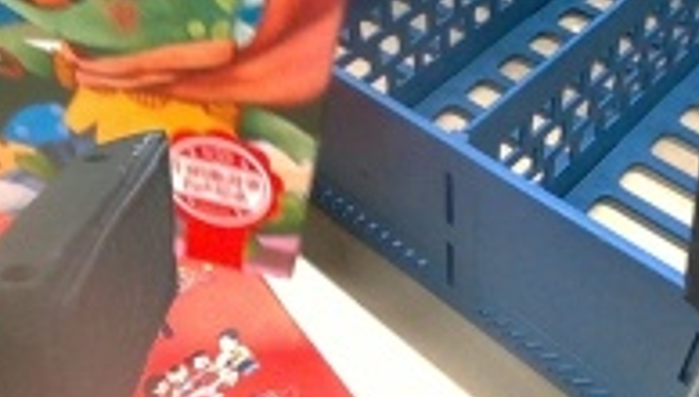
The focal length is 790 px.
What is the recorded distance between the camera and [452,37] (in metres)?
0.366

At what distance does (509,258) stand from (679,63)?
157mm

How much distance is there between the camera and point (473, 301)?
0.905ft

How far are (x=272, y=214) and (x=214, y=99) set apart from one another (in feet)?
0.129

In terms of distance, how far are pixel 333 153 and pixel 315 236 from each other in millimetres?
49

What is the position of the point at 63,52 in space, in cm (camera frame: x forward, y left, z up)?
(20.3, 7.5, 3.8)

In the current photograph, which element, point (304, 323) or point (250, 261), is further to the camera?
point (304, 323)

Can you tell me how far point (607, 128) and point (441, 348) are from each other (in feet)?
0.367

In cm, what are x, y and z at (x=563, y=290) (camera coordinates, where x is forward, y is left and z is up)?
(22.9, -6.2, -2.6)

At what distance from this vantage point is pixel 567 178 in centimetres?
31.0

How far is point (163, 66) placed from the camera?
0.657 ft

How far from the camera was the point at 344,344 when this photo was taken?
29.1 cm

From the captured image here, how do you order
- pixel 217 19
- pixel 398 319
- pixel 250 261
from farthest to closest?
pixel 398 319, pixel 250 261, pixel 217 19

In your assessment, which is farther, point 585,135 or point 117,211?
point 585,135

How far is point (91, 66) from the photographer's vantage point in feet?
0.669

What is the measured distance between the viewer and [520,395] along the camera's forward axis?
27.1cm

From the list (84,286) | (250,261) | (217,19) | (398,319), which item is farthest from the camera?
(398,319)

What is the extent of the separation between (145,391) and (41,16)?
4.64 inches

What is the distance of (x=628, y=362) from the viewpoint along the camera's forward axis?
0.744 feet

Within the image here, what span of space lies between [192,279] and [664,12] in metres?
0.203

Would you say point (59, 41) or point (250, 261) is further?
point (250, 261)

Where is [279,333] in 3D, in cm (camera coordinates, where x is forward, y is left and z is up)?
(25.6, 2.2, -4.3)

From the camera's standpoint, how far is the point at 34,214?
0.079 meters
